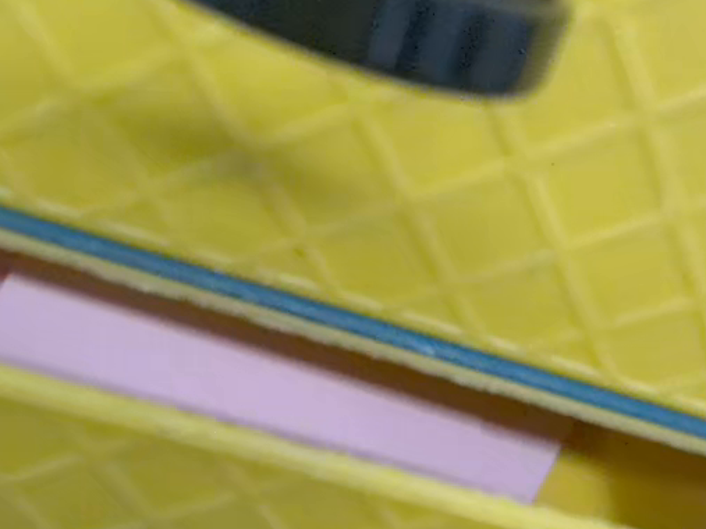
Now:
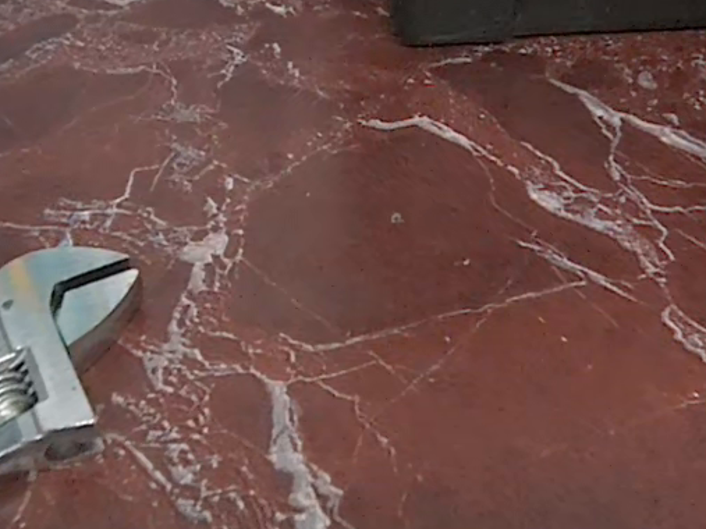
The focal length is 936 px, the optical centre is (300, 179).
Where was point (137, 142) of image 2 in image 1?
out of view
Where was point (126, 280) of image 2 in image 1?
out of view
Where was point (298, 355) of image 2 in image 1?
out of view
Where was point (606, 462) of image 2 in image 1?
out of view
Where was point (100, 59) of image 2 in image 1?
out of view
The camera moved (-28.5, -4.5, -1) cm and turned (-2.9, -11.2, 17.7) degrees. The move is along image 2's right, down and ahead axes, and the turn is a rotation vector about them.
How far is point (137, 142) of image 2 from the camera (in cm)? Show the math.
Match in image 1: out of view, so can't triangulate
Depth: about 29.9 cm
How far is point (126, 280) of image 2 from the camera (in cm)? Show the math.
Match in image 1: out of view, so can't triangulate
Depth: about 24.6 cm
